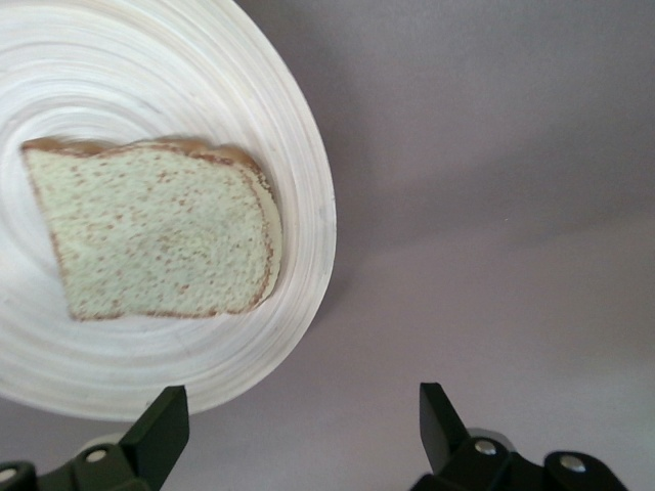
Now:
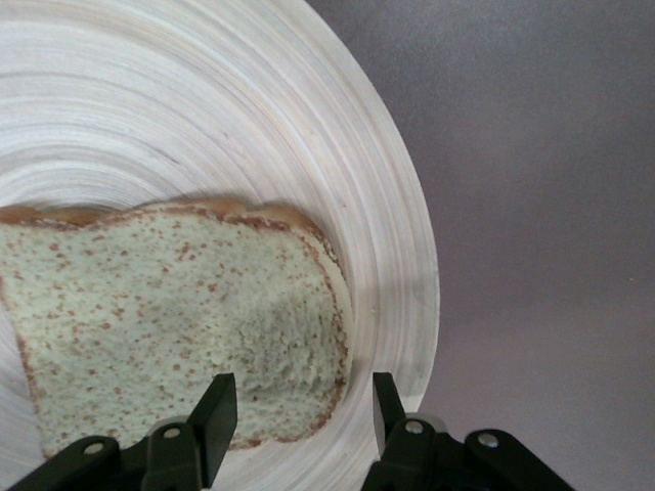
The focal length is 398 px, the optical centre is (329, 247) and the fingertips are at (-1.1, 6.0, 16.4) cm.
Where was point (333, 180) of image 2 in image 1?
[265, 131]
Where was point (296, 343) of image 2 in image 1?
[238, 244]
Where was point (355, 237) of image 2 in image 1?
[282, 172]
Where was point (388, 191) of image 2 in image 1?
[300, 142]
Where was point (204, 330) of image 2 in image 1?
[176, 233]
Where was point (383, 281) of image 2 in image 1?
[300, 204]
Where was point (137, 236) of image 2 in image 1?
[130, 164]
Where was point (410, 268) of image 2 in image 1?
[317, 196]
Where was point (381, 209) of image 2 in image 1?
[297, 154]
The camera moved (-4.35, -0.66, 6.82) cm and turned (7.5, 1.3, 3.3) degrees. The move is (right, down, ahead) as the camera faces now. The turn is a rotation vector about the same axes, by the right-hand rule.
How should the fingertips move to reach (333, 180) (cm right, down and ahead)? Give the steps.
In image 1: (265, 131)
Lens distortion: small
Corrected for the turn = (265, 131) rotated by (-7.5, -1.3, -3.3) degrees = (253, 189)
Disparity in x = 253 - 333 = -80 px
Pixels from centre = 253 - 329 = -76 px
Depth = (focal length * move right - pixels from centre * move ahead) / disparity = (398 * (-4.35) - (-76) * 6.82) / (-80) = (-1731.3 - (-518.32)) / (-80) = -1212.98 / (-80) = 15.2 cm
Right of the camera = (x - centre x) * depth / focal length = (333 - 329) * 15.2 / 398 = 0.2 cm
Down from the camera = (y - centre y) * depth / focal length = (180 - 247) * 15.2 / 398 = -2.6 cm
Offset = (right, down, depth) - fingertips = (0.2, -2.6, 15.2) - (-1.1, 6.0, 16.4) = (1.3, -8.6, -1.2) cm
Is that point where the fingertips would close? no
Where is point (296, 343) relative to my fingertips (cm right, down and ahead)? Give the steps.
In image 1: (238, 244)
Lens distortion: small
Corrected for the turn = (238, 244) rotated by (-7.5, -1.3, -3.3) degrees = (229, 302)
Disparity in x = 229 - 296 = -67 px
Pixels from centre = 229 - 329 = -100 px
Depth = (focal length * move right - pixels from centre * move ahead) / disparity = (398 * (-4.35) - (-100) * 6.82) / (-67) = (-1731.3 - (-682)) / (-67) = -1049.3 / (-67) = 15.7 cm
Right of the camera = (x - centre x) * depth / focal length = (296 - 329) * 15.7 / 398 = -1.3 cm
Down from the camera = (y - centre y) * depth / focal length = (343 - 247) * 15.7 / 398 = 3.8 cm
Offset = (right, down, depth) - fingertips = (-1.3, 3.8, 15.7) - (-1.1, 6.0, 16.4) = (-0.2, -2.2, -0.7) cm
Is that point where the fingertips would close? no
